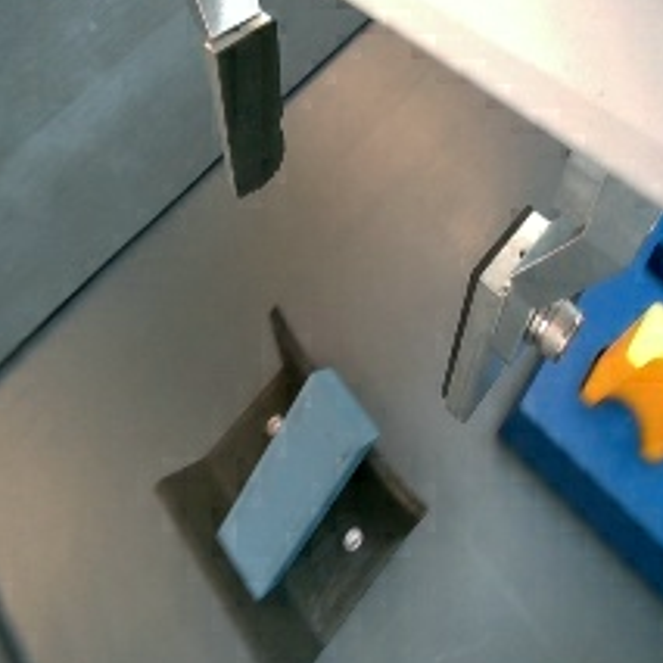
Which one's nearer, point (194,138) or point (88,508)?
point (88,508)

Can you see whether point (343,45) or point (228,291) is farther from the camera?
point (343,45)

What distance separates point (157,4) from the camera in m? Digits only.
0.362

